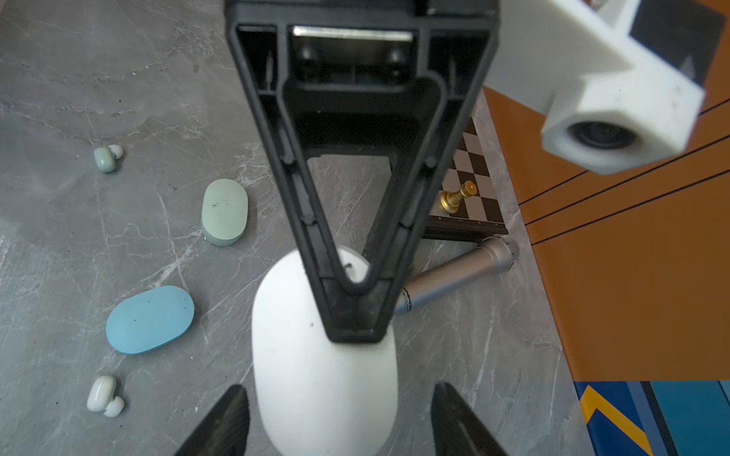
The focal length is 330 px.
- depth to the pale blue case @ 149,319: 23 centimeters
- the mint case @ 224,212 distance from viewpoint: 29 centimeters
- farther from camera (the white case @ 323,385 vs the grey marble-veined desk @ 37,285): the grey marble-veined desk
